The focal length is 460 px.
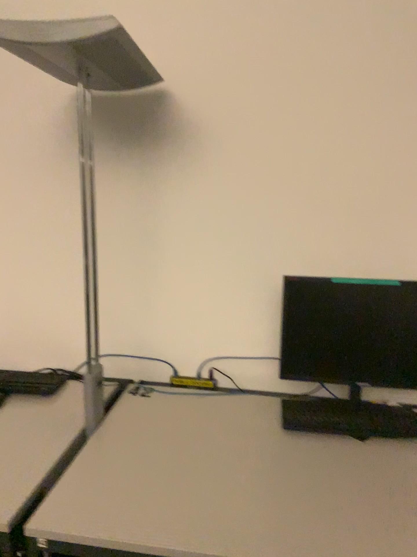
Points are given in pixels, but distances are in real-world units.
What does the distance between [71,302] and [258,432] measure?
38.1 inches

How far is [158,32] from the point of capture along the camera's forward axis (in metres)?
1.68

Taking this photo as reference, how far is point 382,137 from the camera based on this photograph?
1646mm

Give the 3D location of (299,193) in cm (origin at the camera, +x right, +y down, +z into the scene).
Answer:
(35, -29, 173)

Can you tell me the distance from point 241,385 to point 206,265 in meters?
0.52

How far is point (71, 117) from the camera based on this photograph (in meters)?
1.81

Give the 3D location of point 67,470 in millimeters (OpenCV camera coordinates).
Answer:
(-396, 557, 1303)

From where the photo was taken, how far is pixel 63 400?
5.55ft

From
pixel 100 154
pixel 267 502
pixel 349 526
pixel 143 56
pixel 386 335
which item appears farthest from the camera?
pixel 100 154

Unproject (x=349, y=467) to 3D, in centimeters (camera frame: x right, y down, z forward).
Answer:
(41, 57, 134)

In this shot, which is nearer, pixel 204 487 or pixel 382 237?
pixel 204 487

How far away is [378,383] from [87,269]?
1.20 m

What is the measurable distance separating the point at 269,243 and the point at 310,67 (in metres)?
0.64

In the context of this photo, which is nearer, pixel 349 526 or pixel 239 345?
pixel 349 526

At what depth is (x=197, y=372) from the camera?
1.94 m

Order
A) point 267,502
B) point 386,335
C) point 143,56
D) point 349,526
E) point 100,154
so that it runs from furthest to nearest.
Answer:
1. point 100,154
2. point 143,56
3. point 386,335
4. point 267,502
5. point 349,526

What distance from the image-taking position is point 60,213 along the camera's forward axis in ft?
6.22

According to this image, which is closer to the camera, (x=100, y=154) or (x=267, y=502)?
(x=267, y=502)

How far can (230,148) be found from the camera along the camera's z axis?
1.74m

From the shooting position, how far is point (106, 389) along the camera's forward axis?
185 cm

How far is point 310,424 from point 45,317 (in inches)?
46.9

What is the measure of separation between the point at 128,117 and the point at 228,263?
26.8 inches

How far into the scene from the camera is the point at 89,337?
5.37 feet
